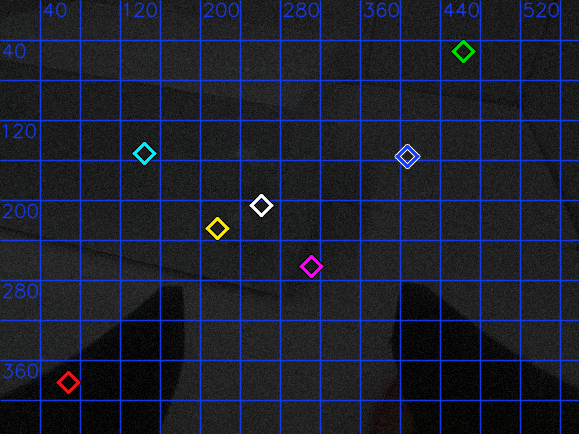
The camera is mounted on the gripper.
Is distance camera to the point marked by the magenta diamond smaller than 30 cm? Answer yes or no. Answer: no
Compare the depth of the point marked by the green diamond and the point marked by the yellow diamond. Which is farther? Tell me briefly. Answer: Farther: the point marked by the green diamond
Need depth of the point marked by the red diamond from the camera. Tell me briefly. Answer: 7.3 cm from the camera.
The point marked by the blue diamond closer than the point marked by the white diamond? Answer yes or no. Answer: no
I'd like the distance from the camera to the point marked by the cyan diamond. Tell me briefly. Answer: Roughly 47.7 cm.
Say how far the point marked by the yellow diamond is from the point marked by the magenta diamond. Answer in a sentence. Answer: I get 15.8 cm.
